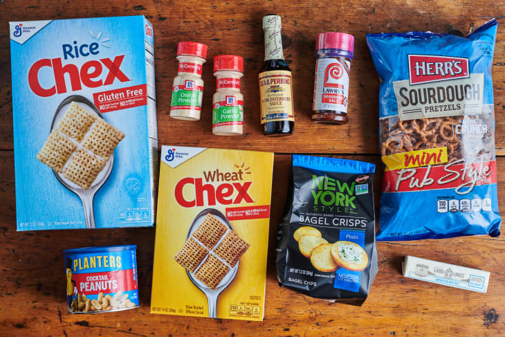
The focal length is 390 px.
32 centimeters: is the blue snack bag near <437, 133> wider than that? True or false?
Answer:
false
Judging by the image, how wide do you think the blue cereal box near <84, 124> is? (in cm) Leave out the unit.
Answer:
19.7
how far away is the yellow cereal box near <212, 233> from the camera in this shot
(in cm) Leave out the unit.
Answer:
55.7
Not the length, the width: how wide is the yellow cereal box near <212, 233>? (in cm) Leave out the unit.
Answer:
15.9
